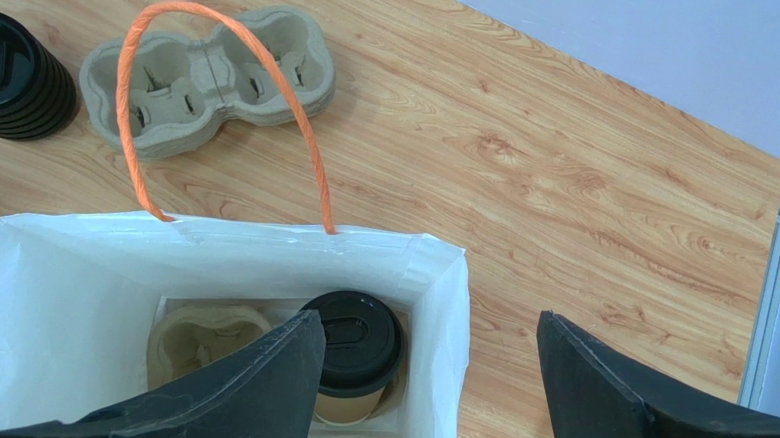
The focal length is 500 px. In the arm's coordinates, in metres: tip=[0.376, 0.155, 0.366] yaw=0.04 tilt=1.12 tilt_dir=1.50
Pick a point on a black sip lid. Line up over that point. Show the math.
Black sip lid: at (362, 328)
Going straight down, the gripper lands at: (372, 355)
Error right in the image: about -0.007 m
Error up in the image: about 0.020 m
Image right, in the arm's axes = (cos(yaw), sin(yaw)) = (cos(0.04), sin(0.04)) = (0.999, 0.040)
Image up, in the arm's axes = (-sin(yaw), cos(yaw)) = (-0.040, 0.999)
Move = error right * image right + error up * image up = -0.007 * (0.999, 0.040) + 0.020 * (-0.040, 0.999) = (-0.008, 0.020) m
Target = tip + move = (0.376, 0.155) + (-0.008, 0.020) = (0.368, 0.175) m
Length of the move = sqrt((-0.008)^2 + 0.020^2) = 0.022 m
Lined up already (within 0.02 m)? 0.022 >= 0.02, so no
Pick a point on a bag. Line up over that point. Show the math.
Bag: at (73, 279)
Going straight down, the gripper lands at: (372, 355)
Error right in the image: about -0.169 m
Error up in the image: about 0.037 m
Image right, in the arm's axes = (cos(yaw), sin(yaw)) = (cos(0.04), sin(0.04)) = (0.999, 0.040)
Image up, in the arm's axes = (-sin(yaw), cos(yaw)) = (-0.040, 0.999)
Move = error right * image right + error up * image up = -0.169 * (0.999, 0.040) + 0.037 * (-0.040, 0.999) = (-0.170, 0.030) m
Target = tip + move = (0.376, 0.155) + (-0.170, 0.030) = (0.206, 0.185) m
Length of the move = sqrt((-0.170)^2 + 0.030^2) = 0.173 m
Lined up already (within 0.02 m)? 0.173 >= 0.02, so no
